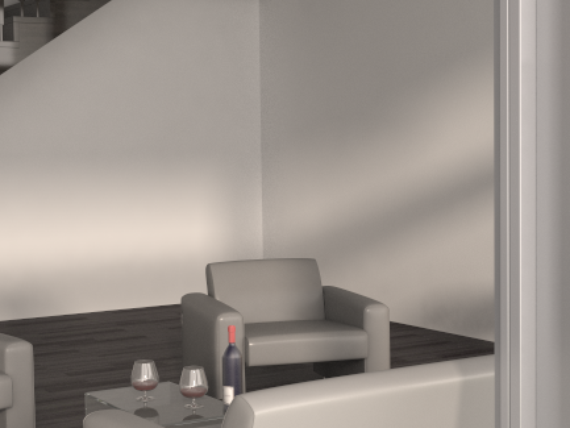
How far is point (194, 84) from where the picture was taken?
32.9 feet

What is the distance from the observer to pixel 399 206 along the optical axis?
881cm

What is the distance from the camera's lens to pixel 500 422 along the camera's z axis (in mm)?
3142

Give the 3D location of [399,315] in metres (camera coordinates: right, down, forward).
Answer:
(0.86, 0.77, 8.87)

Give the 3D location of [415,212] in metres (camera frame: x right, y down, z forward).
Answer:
(0.96, -0.01, 8.66)

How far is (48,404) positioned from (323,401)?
3.32 metres

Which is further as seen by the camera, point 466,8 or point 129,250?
point 129,250

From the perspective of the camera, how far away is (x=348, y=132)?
30.6ft

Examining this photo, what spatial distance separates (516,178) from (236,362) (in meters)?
2.12

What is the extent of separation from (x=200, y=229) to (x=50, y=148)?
5.09ft

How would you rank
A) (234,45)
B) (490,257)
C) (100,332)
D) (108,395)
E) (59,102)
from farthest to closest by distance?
1. (234,45)
2. (59,102)
3. (100,332)
4. (490,257)
5. (108,395)

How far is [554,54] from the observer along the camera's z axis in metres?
3.00

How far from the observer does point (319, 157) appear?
31.7ft

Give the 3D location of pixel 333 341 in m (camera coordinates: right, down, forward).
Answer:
(0.25, 0.65, 5.96)

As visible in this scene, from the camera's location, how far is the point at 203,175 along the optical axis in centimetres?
1012

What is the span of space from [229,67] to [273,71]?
0.38 metres

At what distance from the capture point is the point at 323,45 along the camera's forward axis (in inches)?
376

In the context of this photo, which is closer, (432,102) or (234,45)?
(432,102)

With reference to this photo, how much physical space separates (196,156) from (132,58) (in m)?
1.02

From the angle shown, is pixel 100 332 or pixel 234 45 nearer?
pixel 100 332

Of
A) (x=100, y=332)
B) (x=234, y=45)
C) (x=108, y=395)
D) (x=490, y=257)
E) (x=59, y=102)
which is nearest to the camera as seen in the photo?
(x=108, y=395)

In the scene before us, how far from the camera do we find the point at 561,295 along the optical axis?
119 inches

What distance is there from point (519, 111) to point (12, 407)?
291 cm
